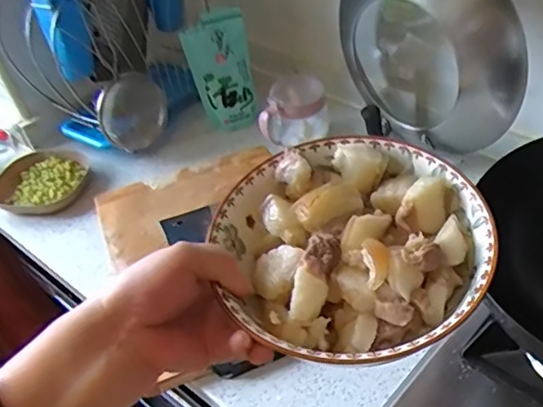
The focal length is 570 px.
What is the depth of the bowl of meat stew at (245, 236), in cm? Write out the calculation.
Edges: (206, 241), (497, 241)
True size ≈ 18.7 cm
Apparent size = 497 − 206 = 291 px
Distance = focal length × true size / apparent size = 570 × 18.7 / 291 = 36.6 cm
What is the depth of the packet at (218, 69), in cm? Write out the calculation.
Edges: (207, 10), (231, 130)
True size ≈ 20.8 cm
Apparent size = √((231 − 207)² + (130 − 10)²) = 122 px
Distance = focal length × true size / apparent size = 570 × 20.8 / 122 = 97.2 cm
